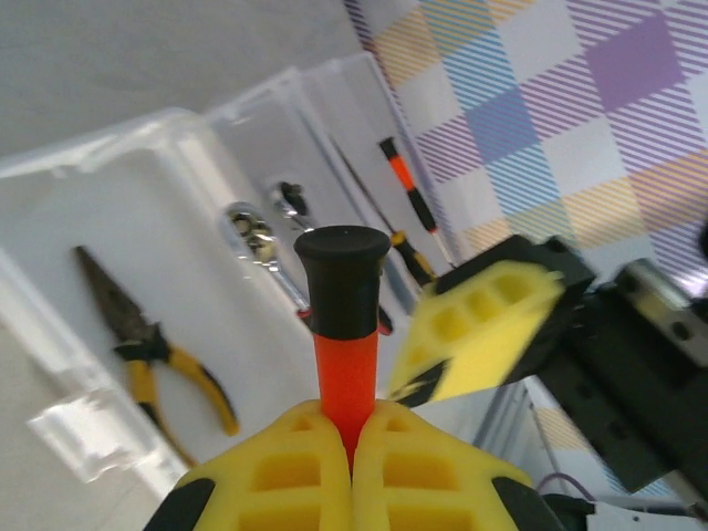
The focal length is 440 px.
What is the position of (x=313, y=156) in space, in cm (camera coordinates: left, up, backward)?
(2.5, 8.0, -31.4)

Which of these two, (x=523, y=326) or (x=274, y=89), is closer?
(x=523, y=326)

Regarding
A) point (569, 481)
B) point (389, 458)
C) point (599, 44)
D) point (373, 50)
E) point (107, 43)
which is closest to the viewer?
point (389, 458)

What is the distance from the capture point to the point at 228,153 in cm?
29.8

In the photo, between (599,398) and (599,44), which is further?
(599,44)

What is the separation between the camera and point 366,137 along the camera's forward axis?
35.3cm

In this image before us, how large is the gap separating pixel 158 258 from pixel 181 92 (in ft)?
0.51

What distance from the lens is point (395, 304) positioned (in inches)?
14.15

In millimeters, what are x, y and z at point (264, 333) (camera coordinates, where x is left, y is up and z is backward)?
(70, -56, -368)

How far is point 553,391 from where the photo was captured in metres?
0.17

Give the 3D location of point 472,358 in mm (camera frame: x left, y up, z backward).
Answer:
(-40, -30, -140)

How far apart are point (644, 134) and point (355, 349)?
2.155 ft

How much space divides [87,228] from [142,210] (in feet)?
0.14

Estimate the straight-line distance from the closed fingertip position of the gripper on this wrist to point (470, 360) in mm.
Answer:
61

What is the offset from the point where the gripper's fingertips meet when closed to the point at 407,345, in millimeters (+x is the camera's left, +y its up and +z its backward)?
(-18, 11, -43)

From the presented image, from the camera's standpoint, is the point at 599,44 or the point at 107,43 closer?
the point at 107,43

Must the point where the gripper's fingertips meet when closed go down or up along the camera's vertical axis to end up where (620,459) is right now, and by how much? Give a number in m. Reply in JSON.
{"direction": "down", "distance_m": 0.032}

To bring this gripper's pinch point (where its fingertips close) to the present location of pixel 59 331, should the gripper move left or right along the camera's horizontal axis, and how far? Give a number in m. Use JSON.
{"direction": "left", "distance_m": 0.131}

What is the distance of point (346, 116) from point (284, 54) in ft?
0.70

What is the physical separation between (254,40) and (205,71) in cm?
9.6

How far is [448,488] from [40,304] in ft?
0.65

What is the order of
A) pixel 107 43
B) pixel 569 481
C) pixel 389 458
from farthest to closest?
pixel 569 481, pixel 107 43, pixel 389 458

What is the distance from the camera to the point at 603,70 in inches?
22.34

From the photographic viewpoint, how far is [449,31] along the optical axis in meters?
0.65

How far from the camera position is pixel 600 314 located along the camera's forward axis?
0.15m

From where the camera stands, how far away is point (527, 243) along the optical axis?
144 millimetres

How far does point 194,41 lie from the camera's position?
15.53 inches
